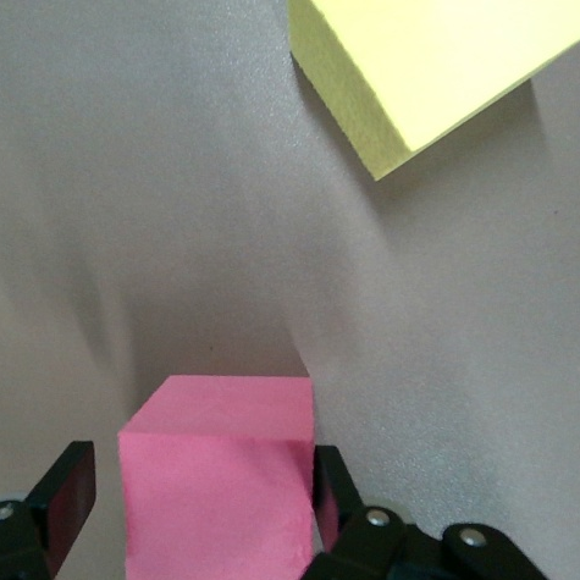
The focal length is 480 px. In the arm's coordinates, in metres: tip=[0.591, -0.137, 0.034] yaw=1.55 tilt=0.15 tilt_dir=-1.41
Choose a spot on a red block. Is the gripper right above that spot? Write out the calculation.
Red block: at (219, 490)
Spot straight below the gripper: (203, 477)
Error right in the picture ≈ 0.011 m
Error up in the picture ≈ 0.008 m (measured parallel to the ground, though from here the point appears below the landing spot)
Picture right, in the arm's axes = (cos(yaw), sin(yaw)) = (cos(1.55), sin(1.55)) = (0.021, 1.000)
Picture up, in the arm's axes = (-sin(yaw), cos(yaw)) = (-1.000, 0.021)
Move = error right × picture right + error up × picture up = 0.011 × (0.021, 1.000) + 0.008 × (-1.000, 0.021) = (-0.008, 0.011) m
Target = tip + move = (0.591, -0.137) + (-0.008, 0.011) = (0.583, -0.126) m
Distance to move = √((-0.008)² + 0.011²) = 0.014 m
Lined up (within 0.02 m)? 0.014 < 0.02, so yes
